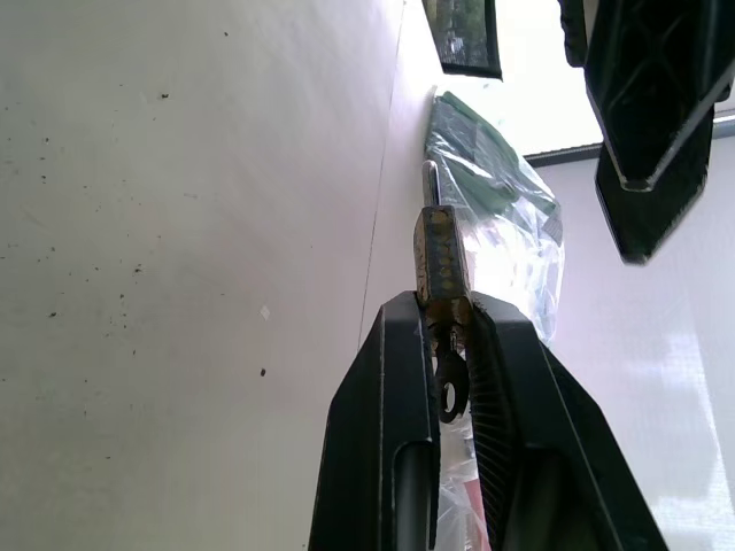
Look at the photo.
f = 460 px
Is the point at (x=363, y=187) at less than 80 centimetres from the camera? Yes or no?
Yes
